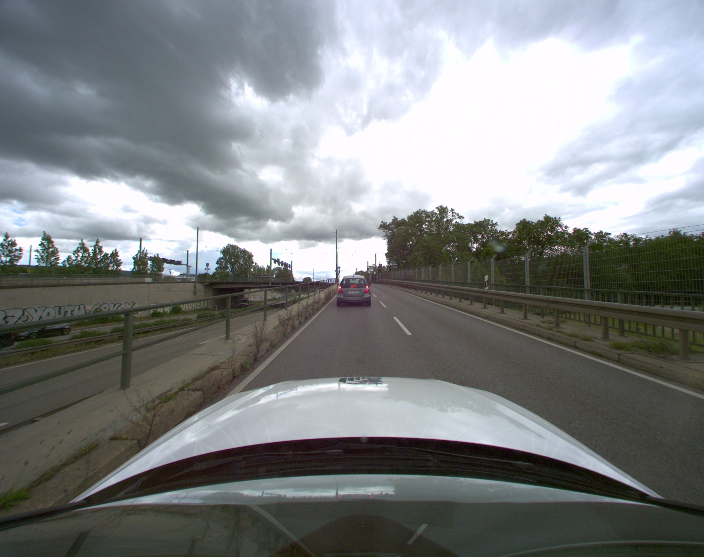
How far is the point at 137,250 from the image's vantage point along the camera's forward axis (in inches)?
2224

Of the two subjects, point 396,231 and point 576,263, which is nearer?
point 576,263

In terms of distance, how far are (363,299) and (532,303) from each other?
7215mm

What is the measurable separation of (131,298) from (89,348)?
27157mm

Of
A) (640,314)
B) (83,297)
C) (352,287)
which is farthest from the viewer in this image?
(83,297)

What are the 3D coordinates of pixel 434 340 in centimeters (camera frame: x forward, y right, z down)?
(637, 187, 151)

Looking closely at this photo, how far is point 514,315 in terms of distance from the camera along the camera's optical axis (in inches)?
359

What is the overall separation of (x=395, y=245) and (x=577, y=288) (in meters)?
40.6

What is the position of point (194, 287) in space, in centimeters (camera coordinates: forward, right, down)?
(5668, -3506, 221)

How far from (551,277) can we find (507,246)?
61718 millimetres

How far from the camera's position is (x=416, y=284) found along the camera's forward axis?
2322cm

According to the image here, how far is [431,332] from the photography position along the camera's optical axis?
7250 millimetres

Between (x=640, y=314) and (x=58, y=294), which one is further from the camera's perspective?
(x=58, y=294)

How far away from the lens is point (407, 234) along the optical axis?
140 feet

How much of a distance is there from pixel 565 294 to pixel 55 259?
59.8 m

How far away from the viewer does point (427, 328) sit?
307 inches

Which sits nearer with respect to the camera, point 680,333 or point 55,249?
point 680,333

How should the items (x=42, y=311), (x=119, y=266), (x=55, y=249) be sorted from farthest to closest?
(x=119, y=266)
(x=55, y=249)
(x=42, y=311)

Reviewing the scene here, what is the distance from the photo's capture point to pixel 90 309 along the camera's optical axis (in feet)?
112

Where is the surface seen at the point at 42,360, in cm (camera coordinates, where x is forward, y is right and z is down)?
(1568, -1870, 488)

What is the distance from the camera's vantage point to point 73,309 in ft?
105

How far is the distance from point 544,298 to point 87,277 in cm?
6233

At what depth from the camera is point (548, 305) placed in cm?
711
